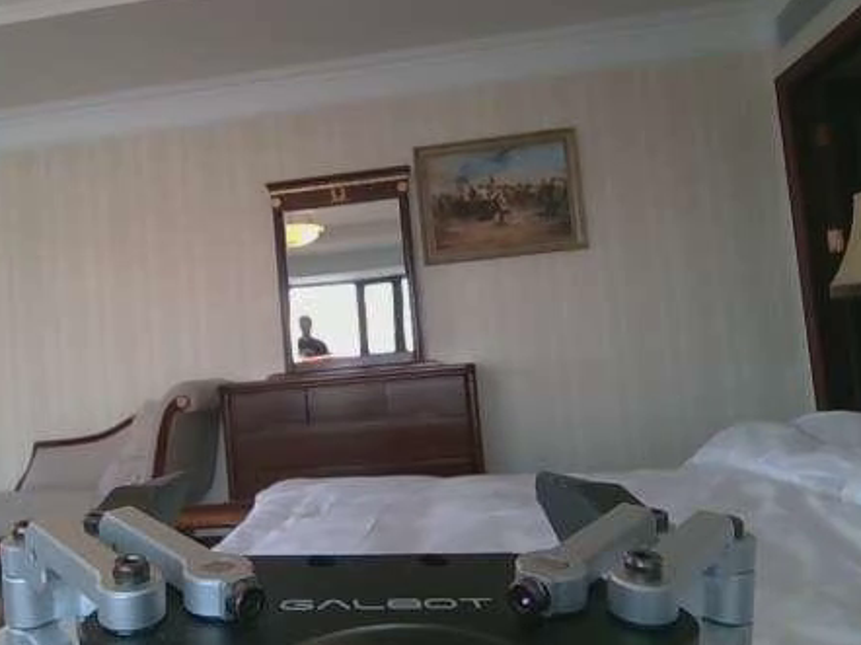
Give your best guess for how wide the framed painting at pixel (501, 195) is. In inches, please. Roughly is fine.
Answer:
31 in
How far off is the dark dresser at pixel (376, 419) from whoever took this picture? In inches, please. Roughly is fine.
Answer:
131 in
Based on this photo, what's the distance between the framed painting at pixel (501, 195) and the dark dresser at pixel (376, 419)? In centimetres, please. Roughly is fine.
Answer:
129 cm
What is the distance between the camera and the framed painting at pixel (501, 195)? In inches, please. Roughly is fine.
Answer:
148 in
